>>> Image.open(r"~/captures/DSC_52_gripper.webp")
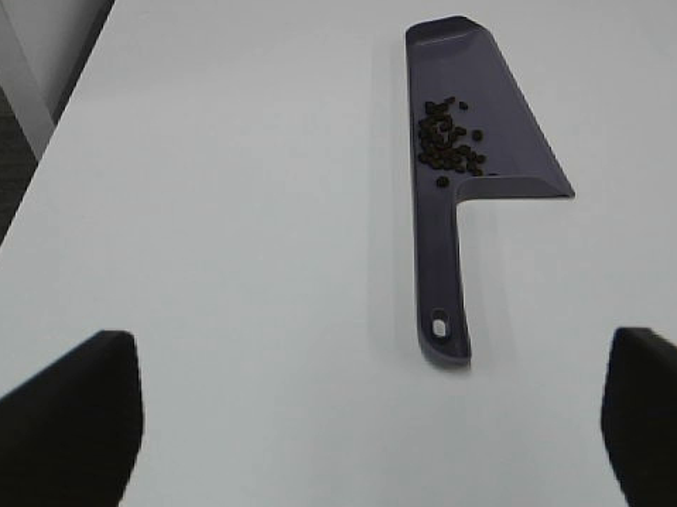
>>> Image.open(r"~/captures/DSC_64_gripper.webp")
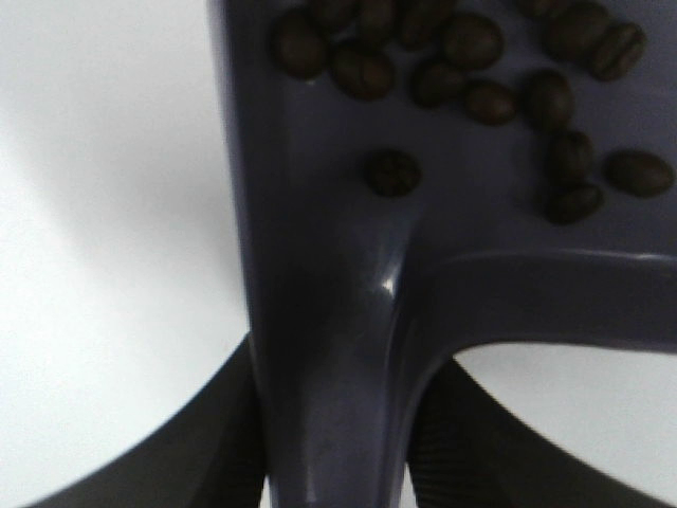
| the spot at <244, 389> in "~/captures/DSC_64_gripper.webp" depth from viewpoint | 0.090 m |
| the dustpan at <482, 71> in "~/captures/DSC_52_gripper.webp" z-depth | 0.582 m |
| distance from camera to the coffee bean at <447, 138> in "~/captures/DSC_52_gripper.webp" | 0.534 m |
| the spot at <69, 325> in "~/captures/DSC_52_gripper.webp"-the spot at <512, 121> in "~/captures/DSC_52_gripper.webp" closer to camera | the spot at <69, 325> in "~/captures/DSC_52_gripper.webp" |
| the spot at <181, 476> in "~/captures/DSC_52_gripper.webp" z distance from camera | 0.383 m |
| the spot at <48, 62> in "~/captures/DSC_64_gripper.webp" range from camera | 0.108 m |
